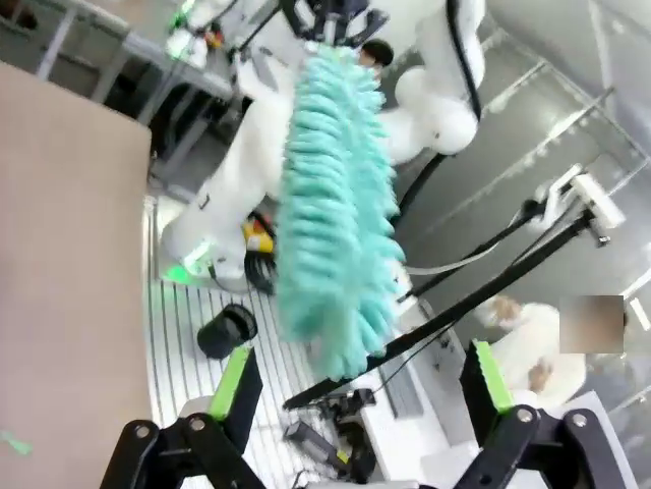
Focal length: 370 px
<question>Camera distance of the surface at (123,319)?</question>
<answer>457 millimeters</answer>
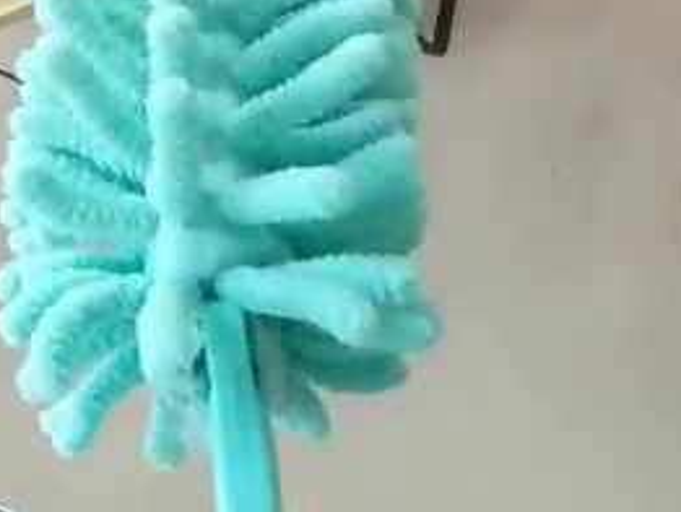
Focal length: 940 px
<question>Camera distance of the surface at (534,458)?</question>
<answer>470 millimeters</answer>
